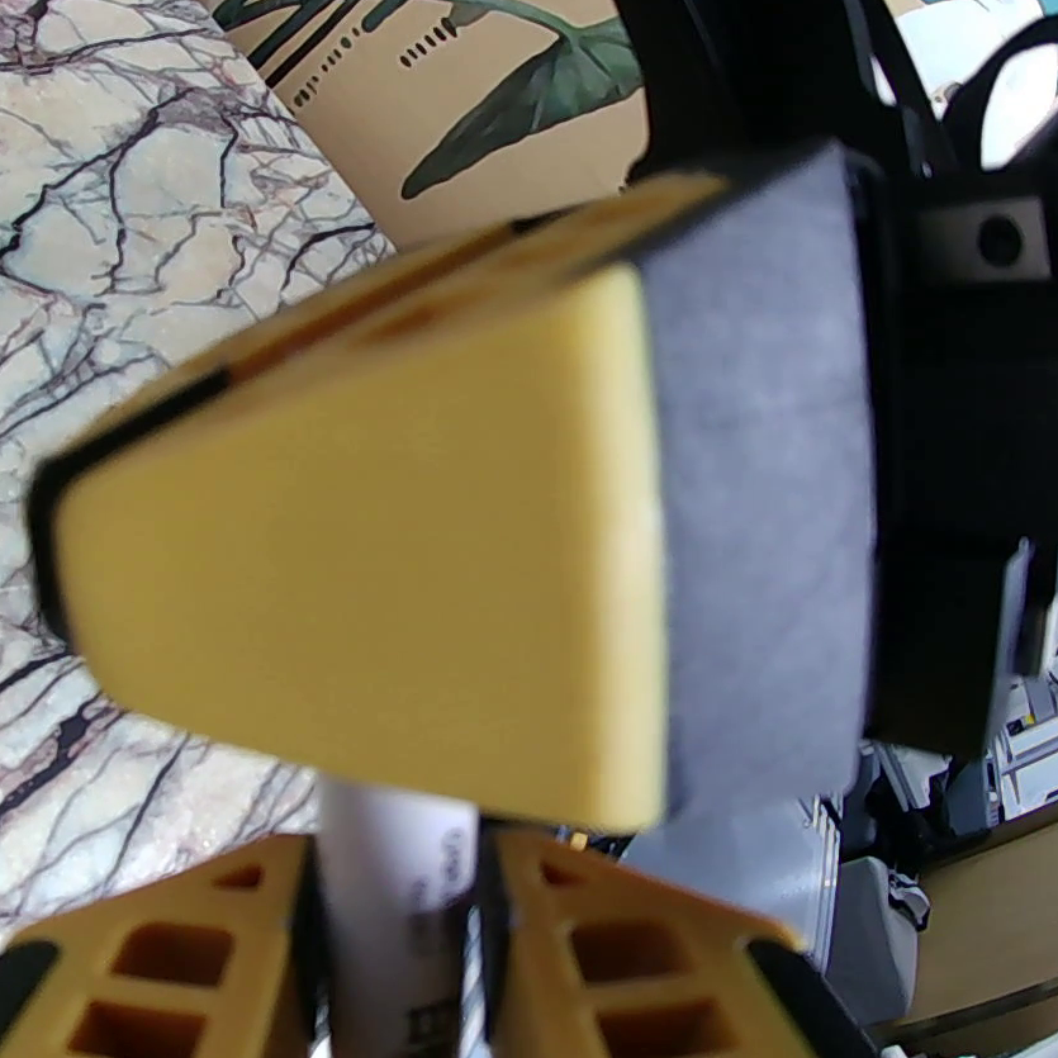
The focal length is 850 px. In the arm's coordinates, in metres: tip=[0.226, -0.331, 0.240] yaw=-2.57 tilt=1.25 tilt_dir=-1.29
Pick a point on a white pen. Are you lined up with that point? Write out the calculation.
White pen: at (402, 936)
Where the gripper would land if lowered vertically: (363, 833)
Error right in the picture ~ -0.006 m (measured in the arm's xy plane; from this camera angle, the point appears right of the landing spot)
Error up in the picture ~ -0.014 m
Picture right, in the arm's axes = (cos(yaw), sin(yaw)) = (cos(-2.57), sin(-2.57)) = (-0.841, -0.541)
Picture up, in the arm's axes = (-sin(yaw), cos(yaw)) = (0.541, -0.841)
Move = error right * picture right + error up * picture up = -0.006 * (-0.841, -0.541) + (-0.014) * (0.541, -0.841) = (-0.003, 0.015) m
New position = tip + move = (0.226, -0.331) + (-0.003, 0.015) = (0.223, -0.316) m
Length of the move = sqrt((-0.003)**2 + 0.015**2) = 0.015 m
Lined up (within 0.02 m)? 0.015 < 0.02, so yes
